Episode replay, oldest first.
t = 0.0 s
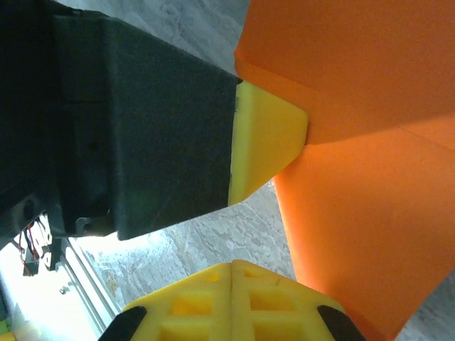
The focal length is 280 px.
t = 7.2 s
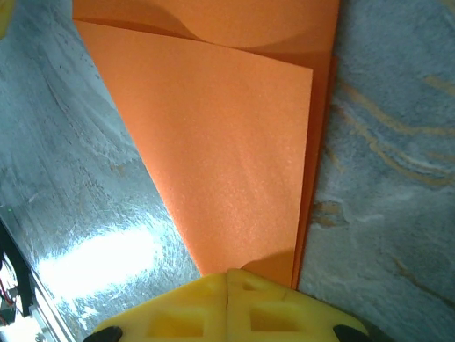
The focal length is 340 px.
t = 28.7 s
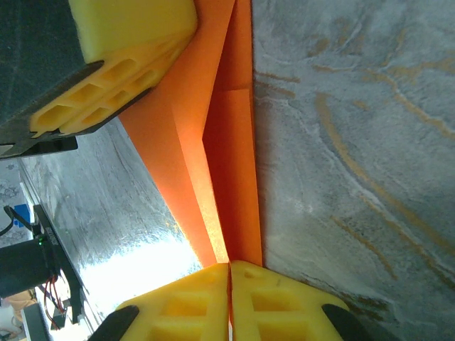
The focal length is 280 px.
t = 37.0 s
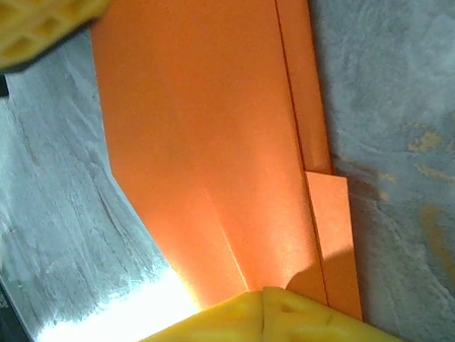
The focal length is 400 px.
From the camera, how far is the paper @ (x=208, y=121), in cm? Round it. 10 cm.
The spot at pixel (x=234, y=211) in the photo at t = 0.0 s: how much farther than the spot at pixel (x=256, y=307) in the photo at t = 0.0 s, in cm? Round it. 6 cm.
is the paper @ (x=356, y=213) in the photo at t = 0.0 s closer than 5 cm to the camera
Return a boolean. False
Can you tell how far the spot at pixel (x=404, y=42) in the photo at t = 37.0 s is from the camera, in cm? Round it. 6 cm.
